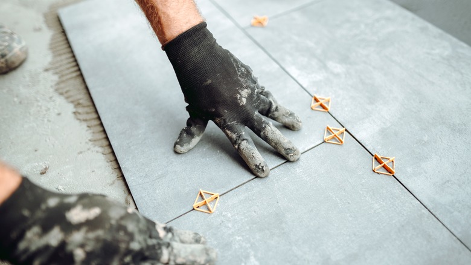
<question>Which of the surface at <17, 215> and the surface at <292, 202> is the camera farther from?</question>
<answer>The surface at <292, 202></answer>
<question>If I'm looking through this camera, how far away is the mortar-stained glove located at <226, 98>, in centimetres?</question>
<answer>56.1 cm</answer>
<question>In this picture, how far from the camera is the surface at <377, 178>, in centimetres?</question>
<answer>55.1 cm</answer>
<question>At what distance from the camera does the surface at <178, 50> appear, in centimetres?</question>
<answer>54.9 cm</answer>
